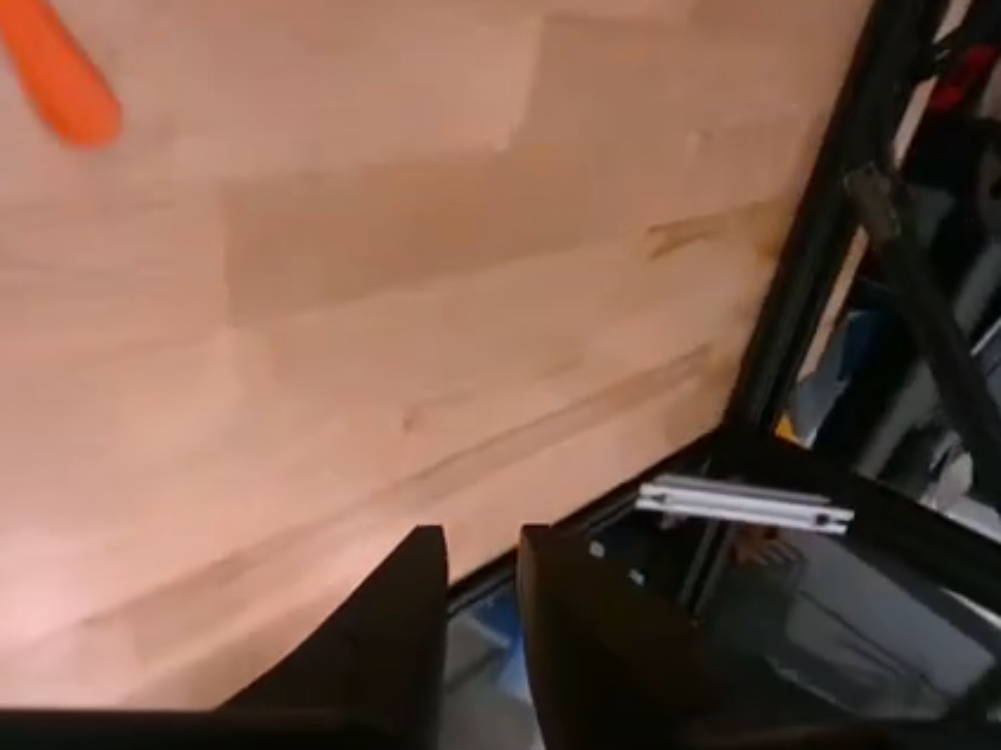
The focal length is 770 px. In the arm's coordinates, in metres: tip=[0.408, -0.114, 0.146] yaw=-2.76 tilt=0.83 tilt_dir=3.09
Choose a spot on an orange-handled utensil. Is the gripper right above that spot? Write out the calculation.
Orange-handled utensil: at (48, 65)
Spot straight below the gripper: (41, 251)
Offset right in the image: about 0.014 m
Offset up in the image: about 0.041 m
Image right, in the arm's axes = (cos(yaw), sin(yaw)) = (cos(-2.76), sin(-2.76)) = (-0.928, -0.372)
Image up, in the arm's axes = (-sin(yaw), cos(yaw)) = (0.372, -0.928)
Move = offset right * image right + offset up * image up = 0.014 * (-0.928, -0.372) + 0.041 * (0.372, -0.928) = (0.002, -0.043) m
Target = tip + move = (0.408, -0.114) + (0.002, -0.043) = (0.410, -0.157) m
Distance to move = sqrt(0.002^2 + (-0.043)^2) = 0.043 m
Lined up (within 0.02 m)? 0.043 >= 0.02, so no
